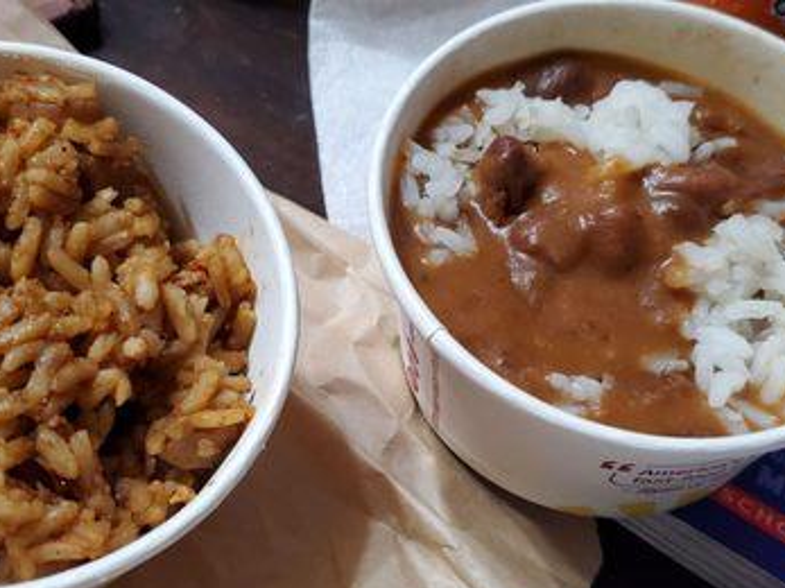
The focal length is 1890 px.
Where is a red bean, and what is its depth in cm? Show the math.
Pixel: (505, 179)
Edge pixels: (494, 222), (514, 139)
Size in pixels = sqrt((514 - 494)^2 + (222 - 139)^2) = 85 px
Real size: about 1.5 cm
Depth = focal length * real size / size in pixels = 1890 * 1.5 / 85 = 33.4 cm
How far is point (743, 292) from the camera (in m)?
0.32
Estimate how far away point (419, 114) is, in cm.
34.1
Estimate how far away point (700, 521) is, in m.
0.34
